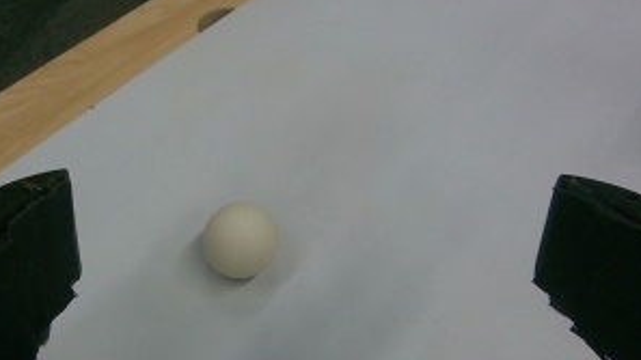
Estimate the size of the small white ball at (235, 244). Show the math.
True size ≈ 4.3 cm
Opposite edges: (211, 269), (269, 211)
Size in pixels = √((269 - 211)² + (269 - 211)²) = 82 px
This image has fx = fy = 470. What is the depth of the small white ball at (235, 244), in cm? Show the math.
Depth = focal length · true size / size in pixels = 470 · 4.3 / 82 = 24.6 cm
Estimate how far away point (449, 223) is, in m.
0.277
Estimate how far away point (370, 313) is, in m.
0.246
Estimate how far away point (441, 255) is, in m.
0.264
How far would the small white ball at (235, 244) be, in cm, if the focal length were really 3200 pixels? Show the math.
Depth = focal length · true size / size in pixels = 3200 · 4.3 / 82 = 167.8 cm
